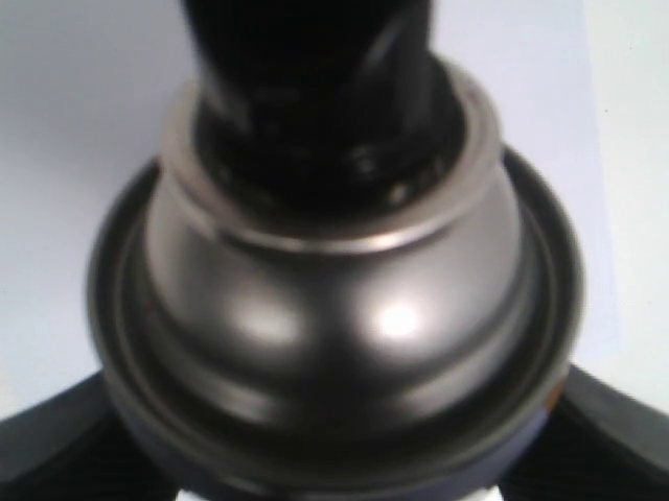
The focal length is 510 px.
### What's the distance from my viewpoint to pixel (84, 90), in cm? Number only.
15.6

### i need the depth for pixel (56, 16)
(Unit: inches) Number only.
6.0

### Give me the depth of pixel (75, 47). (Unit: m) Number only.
0.154

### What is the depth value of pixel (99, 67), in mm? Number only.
156

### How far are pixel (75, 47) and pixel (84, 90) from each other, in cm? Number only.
1.2

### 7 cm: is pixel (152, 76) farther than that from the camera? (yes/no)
yes

